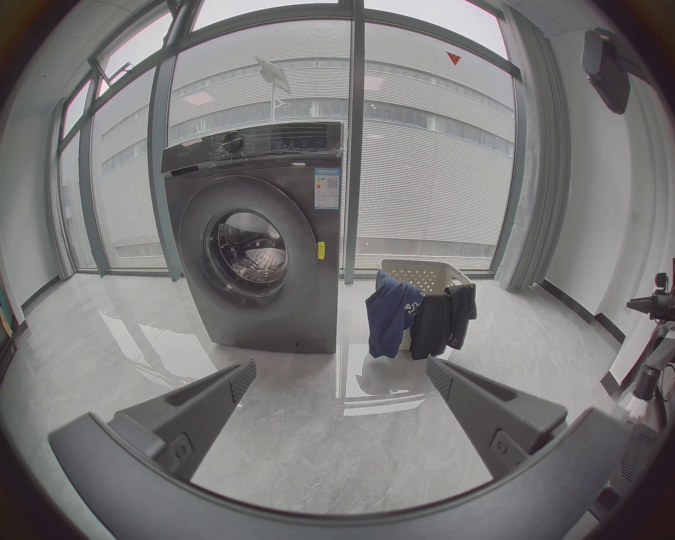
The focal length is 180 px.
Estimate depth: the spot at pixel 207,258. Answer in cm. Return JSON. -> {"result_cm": 54.0}
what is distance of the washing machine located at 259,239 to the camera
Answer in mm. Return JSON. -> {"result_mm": 546}
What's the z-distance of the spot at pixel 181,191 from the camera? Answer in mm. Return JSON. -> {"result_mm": 446}
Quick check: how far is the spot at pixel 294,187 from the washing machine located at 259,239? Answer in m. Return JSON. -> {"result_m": 0.201}
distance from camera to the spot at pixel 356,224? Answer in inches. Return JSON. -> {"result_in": 45.4}
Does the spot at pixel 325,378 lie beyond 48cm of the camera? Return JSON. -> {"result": true}
